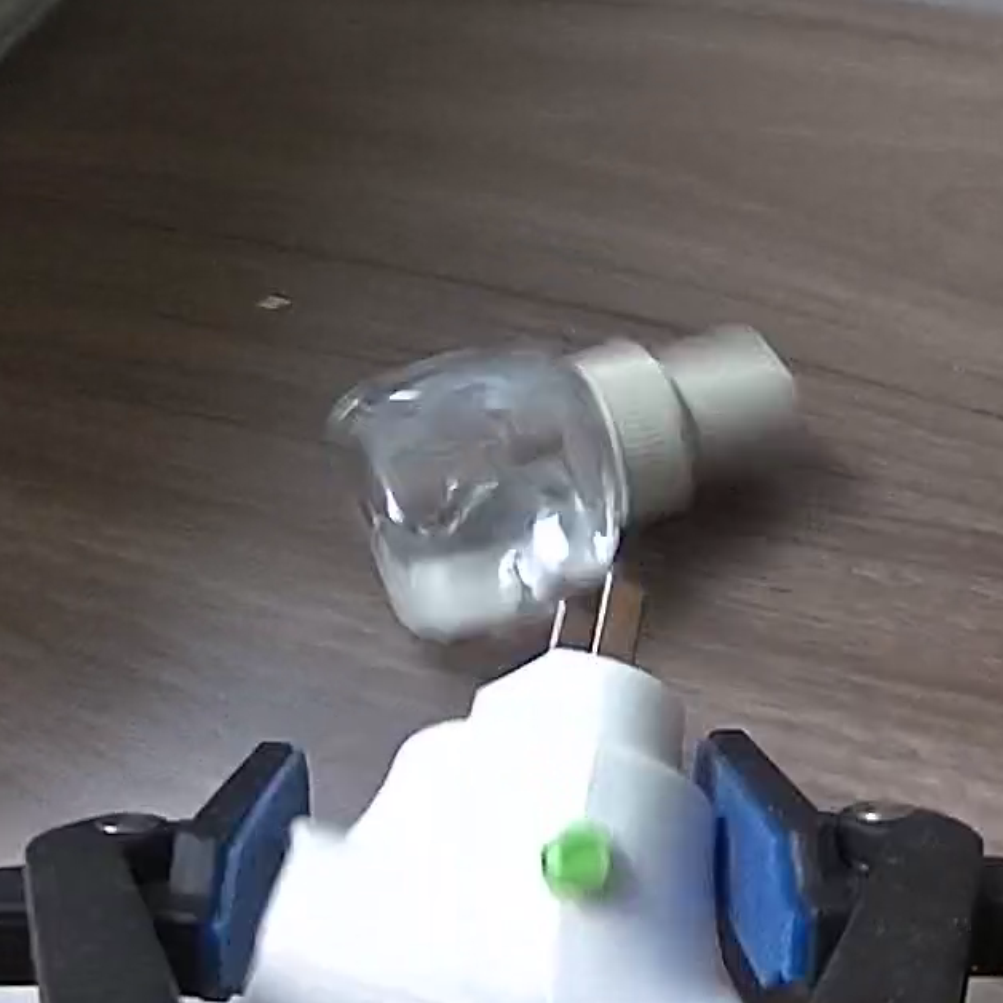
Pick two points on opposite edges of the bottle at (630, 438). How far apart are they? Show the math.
Real size ≈ 7.8 cm
Edges: (369, 531), (794, 381)
Size in pixels = sqrt((794 - 369)^2 + (531 - 381)^2) = 451 px
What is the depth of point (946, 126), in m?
0.284
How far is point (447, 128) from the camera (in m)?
0.303
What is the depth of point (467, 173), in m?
0.287
